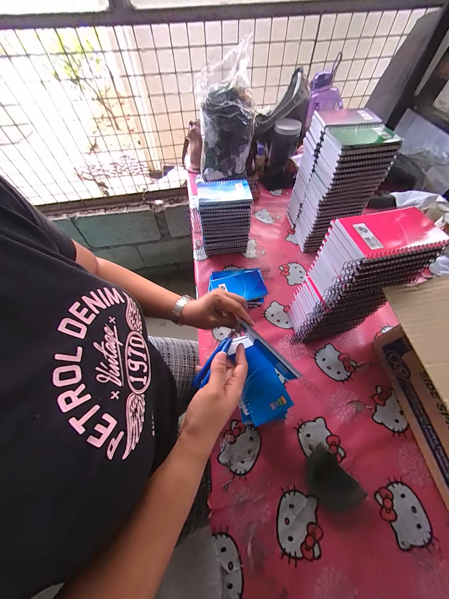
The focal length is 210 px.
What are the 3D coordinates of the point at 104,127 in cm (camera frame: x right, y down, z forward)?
(-47.2, -67.5, 82.9)

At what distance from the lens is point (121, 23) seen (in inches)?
24.13

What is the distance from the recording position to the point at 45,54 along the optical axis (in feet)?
2.12

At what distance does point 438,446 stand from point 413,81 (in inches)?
45.91

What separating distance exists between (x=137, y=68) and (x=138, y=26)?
9.3 cm

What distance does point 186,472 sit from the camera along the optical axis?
23.8cm

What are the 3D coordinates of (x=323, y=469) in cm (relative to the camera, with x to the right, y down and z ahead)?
(17.6, 30.4, 37.8)

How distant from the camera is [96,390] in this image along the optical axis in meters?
0.21

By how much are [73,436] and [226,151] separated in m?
0.79

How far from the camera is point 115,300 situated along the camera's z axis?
0.28m

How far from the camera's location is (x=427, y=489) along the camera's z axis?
367 millimetres

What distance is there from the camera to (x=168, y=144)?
35.75 inches

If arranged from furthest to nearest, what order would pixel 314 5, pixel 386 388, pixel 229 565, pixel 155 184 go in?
pixel 155 184 > pixel 314 5 > pixel 386 388 > pixel 229 565

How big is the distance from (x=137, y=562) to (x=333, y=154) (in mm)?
685

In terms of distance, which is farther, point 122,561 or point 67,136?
point 67,136

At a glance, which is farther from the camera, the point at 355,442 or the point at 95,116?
the point at 95,116

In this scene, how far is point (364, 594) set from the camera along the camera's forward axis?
0.31m

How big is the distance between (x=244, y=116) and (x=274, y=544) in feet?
3.17

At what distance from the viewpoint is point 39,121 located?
0.78 m

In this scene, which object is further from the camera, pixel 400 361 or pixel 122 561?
pixel 400 361

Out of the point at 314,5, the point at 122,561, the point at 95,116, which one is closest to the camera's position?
the point at 122,561

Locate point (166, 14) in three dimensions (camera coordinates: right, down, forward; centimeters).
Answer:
(-17.0, -83.1, 61.6)
